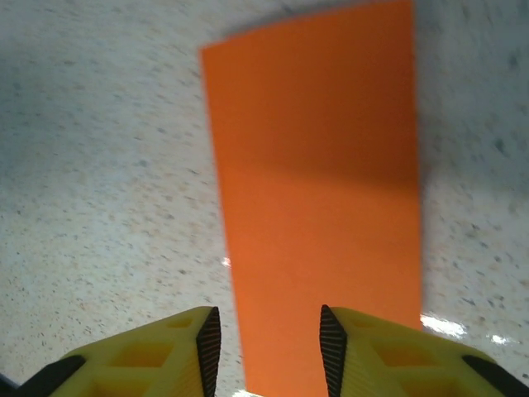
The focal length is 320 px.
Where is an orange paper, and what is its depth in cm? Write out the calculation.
Pixel: (311, 94)
Edges: (224, 216), (417, 191)
Size in pixels = √((417 − 224)² + (216 − 191)²) = 195 px
Real size ≈ 10.1 cm
Depth = focal length × real size ÷ size in pixels = 320 × 10.1 ÷ 195 = 16.6 cm
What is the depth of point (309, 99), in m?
0.153
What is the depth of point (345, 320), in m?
0.078
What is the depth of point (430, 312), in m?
0.150
